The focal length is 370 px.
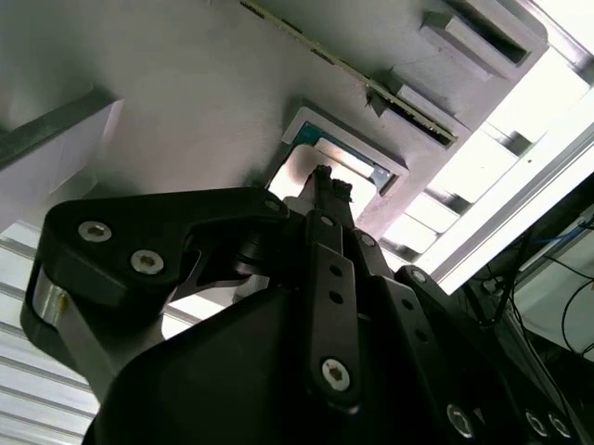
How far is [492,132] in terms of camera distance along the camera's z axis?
0.17 m

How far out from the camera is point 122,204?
85mm

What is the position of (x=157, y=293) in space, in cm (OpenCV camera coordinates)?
(-2.6, 1.4, 7.0)

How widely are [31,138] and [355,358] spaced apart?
119 mm

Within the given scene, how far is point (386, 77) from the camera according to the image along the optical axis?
15.4 centimetres

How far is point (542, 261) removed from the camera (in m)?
1.10

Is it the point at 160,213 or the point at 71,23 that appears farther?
the point at 71,23

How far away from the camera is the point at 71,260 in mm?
68

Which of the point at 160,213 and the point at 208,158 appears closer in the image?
the point at 160,213

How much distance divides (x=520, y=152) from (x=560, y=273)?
3.884ft

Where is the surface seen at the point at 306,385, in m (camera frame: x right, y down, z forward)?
(0.002, 0.027, 0.060)

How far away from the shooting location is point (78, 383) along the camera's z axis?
0.29 m

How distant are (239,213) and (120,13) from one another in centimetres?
10.5

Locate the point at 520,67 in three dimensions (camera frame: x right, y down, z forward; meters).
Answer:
(0.079, -0.054, 0.128)

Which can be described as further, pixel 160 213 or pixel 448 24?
pixel 448 24

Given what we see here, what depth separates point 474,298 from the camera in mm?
1049

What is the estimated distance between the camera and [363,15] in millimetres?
142

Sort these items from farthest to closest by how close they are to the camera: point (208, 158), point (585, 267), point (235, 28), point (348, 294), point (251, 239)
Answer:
point (585, 267) > point (208, 158) > point (235, 28) > point (251, 239) > point (348, 294)

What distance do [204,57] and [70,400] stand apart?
306 mm

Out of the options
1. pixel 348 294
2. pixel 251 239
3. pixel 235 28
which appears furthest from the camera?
pixel 235 28

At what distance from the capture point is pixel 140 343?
2.74 inches

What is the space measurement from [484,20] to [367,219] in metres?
0.10

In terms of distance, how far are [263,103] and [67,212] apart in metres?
0.10
